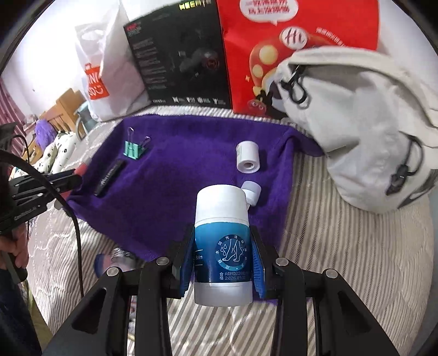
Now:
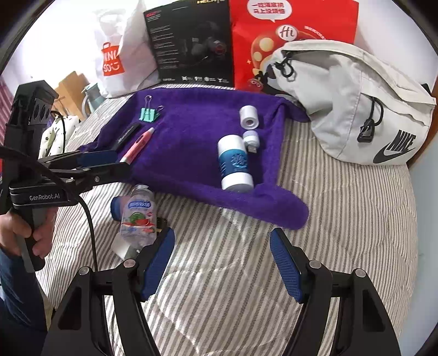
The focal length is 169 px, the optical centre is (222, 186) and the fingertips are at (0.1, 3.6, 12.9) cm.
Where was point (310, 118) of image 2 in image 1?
[327, 155]
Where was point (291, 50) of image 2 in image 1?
[302, 64]
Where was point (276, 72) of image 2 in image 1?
[282, 93]
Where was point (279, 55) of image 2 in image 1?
[285, 69]
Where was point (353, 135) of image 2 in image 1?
[380, 185]
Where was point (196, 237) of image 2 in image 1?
[182, 310]
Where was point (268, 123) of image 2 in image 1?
[273, 162]
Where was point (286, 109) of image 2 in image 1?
[295, 144]
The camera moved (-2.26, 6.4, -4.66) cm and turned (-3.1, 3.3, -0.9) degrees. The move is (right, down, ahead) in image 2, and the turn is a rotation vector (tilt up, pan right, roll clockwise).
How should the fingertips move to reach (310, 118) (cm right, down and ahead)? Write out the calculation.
In image 1: (327, 155)
Lens distortion: too large to triangulate
Estimated depth ≈ 23.9 cm
Right of the camera ≈ 14.8 cm
Down from the camera ≈ -11.5 cm
Offset = (right, down, depth) - fingertips = (14.8, -11.5, 23.9) - (0.1, 3.6, 12.9) = (14.7, -15.1, 11.0) cm
Between the fingers? no
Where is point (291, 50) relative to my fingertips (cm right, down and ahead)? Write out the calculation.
In image 1: (302, 64)
Lens distortion: too large to triangulate
Estimated depth ≈ 16.8 cm
Right of the camera ≈ 9.9 cm
Down from the camera ≈ -19.5 cm
Offset = (right, down, depth) - fingertips = (9.9, -19.5, 16.8) - (0.1, 3.6, 12.9) = (9.8, -23.1, 3.9) cm
Between the fingers? no
